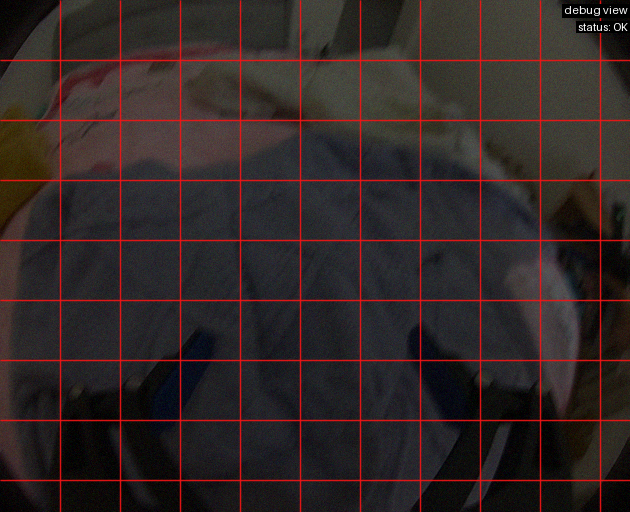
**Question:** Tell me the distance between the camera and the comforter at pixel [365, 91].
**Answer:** roughly 43.0 cm

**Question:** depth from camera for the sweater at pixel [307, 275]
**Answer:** roughly 15.1 cm

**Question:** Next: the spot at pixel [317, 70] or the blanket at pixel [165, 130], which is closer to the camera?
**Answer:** the blanket at pixel [165, 130]

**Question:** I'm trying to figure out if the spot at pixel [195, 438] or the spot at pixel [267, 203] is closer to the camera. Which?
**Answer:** the spot at pixel [195, 438]

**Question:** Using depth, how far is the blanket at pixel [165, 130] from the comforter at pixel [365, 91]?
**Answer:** roughly 41.8 cm

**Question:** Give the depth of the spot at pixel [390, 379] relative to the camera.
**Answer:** roughly 13.6 cm

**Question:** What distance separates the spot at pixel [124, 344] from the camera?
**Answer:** roughly 10.9 cm

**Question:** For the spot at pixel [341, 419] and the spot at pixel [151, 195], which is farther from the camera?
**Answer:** the spot at pixel [151, 195]

